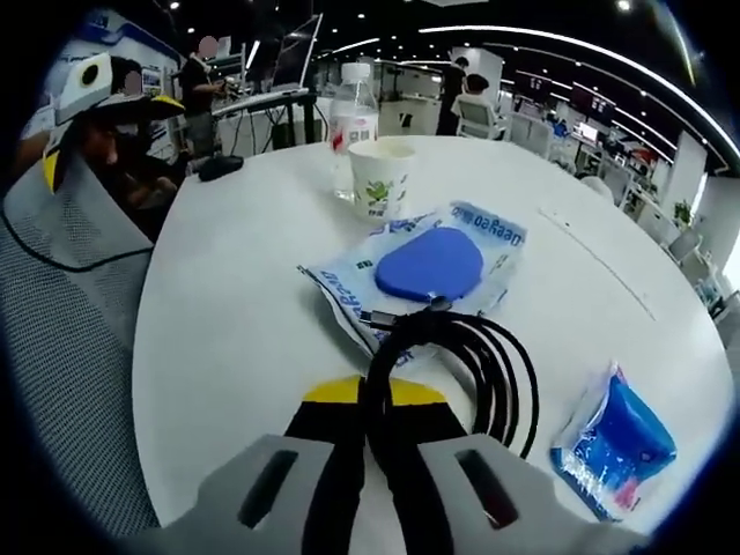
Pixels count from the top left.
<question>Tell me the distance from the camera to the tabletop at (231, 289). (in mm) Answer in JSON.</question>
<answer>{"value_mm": 188}</answer>
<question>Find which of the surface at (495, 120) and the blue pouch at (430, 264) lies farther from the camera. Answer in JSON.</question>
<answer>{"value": "surface at (495, 120)"}</answer>
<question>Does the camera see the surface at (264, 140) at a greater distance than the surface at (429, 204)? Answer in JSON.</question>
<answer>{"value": true}</answer>
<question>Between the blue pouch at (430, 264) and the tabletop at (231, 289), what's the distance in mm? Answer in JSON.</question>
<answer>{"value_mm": 176}</answer>
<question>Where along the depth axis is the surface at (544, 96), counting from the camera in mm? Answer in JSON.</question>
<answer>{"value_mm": 1960}</answer>
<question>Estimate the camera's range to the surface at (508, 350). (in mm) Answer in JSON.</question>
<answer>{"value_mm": 160}</answer>
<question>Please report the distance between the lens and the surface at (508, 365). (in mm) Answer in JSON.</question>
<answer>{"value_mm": 140}</answer>
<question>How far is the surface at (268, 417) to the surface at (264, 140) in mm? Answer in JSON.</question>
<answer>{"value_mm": 1845}</answer>
